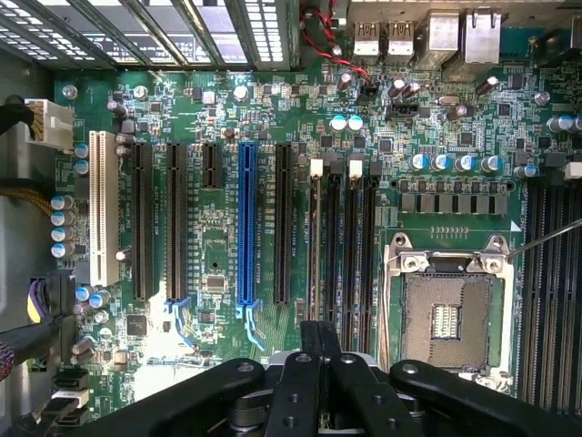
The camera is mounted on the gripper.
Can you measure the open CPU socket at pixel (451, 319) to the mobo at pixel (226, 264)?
approx 134 mm
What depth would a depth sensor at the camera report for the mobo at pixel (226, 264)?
Close to 210 mm.
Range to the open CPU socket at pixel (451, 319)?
Close to 206 mm.
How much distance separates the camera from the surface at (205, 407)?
Close to 86 mm.
